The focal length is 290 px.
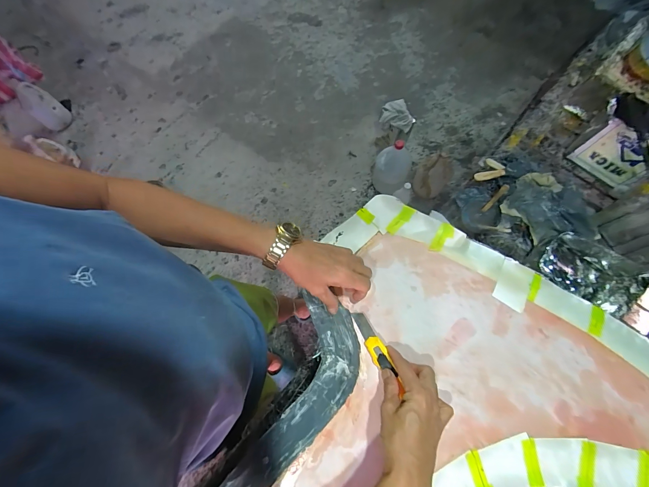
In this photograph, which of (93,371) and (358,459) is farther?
(358,459)

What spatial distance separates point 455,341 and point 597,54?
0.996 metres

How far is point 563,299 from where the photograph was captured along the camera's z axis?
447 millimetres

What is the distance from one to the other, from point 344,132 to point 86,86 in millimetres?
1495

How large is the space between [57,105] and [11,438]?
6.943ft

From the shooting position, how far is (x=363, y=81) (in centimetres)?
178.4

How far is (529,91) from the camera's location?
5.599 feet

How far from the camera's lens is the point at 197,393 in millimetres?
314

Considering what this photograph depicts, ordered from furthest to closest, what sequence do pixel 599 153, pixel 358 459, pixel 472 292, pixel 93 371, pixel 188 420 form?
1. pixel 599 153
2. pixel 472 292
3. pixel 358 459
4. pixel 188 420
5. pixel 93 371

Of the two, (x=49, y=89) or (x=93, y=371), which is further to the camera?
(x=49, y=89)

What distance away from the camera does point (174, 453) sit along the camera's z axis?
0.290 metres

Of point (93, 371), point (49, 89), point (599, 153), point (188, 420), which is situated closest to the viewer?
point (93, 371)

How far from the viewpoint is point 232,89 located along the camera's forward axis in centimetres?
174.1

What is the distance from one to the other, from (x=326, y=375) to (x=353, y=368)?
4.2 cm

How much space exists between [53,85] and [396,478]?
232.6 cm

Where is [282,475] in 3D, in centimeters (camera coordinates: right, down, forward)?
(-5.5, 30.6, 38.1)

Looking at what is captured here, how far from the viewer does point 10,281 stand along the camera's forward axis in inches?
7.07

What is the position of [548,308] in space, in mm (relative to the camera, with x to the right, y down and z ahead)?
(341, 99, 440)

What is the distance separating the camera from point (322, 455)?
1.269ft

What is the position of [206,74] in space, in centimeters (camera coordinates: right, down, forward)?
(-70.9, -101.7, 173.5)

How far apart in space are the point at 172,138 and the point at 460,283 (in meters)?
1.727

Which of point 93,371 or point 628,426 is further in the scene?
point 628,426

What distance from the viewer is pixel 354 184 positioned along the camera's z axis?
1526mm
